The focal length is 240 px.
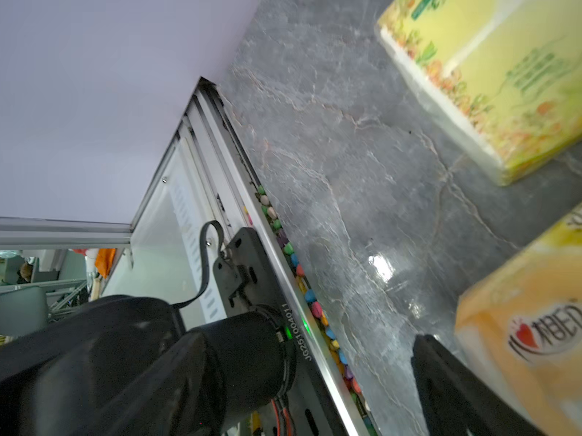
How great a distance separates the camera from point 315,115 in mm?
198

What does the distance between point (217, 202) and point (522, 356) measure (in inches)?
10.57

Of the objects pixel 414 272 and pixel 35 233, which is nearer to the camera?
pixel 414 272

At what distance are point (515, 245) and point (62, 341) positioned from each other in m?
0.209

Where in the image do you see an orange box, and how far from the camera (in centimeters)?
(559, 340), 7.8 centimeters

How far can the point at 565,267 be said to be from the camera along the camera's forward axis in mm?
78

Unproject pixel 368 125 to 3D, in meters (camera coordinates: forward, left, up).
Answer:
(0.166, -0.054, 0.060)

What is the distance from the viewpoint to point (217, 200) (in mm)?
285

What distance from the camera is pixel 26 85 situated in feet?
0.856

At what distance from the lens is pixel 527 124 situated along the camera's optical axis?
3.14 inches

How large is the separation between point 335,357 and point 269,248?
0.097 meters

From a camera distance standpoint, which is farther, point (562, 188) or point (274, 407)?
point (274, 407)

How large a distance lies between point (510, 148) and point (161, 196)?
0.405 m

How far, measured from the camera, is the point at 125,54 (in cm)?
27.1

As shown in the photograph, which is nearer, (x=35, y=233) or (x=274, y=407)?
(x=274, y=407)

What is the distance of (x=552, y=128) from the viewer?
76 mm

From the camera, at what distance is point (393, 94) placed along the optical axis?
0.156m

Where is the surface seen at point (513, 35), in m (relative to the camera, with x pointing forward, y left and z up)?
(0.083, -0.081, 0.062)
